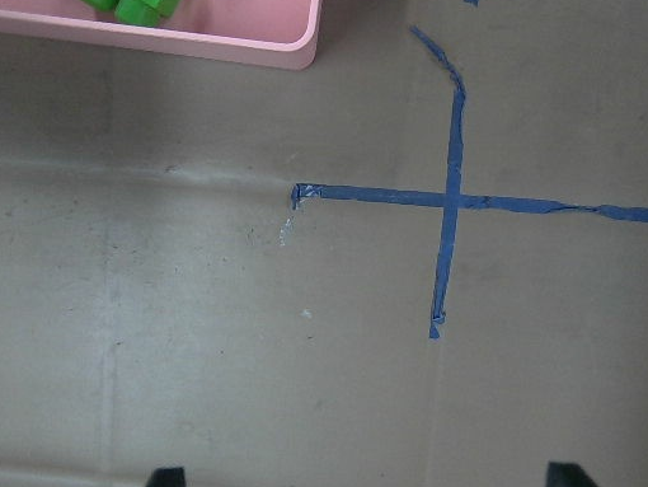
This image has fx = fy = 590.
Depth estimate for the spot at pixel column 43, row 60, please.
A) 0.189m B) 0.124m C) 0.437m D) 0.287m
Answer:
C) 0.437m
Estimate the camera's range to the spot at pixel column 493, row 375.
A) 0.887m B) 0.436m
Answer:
B) 0.436m
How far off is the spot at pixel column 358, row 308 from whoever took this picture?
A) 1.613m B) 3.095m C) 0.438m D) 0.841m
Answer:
C) 0.438m
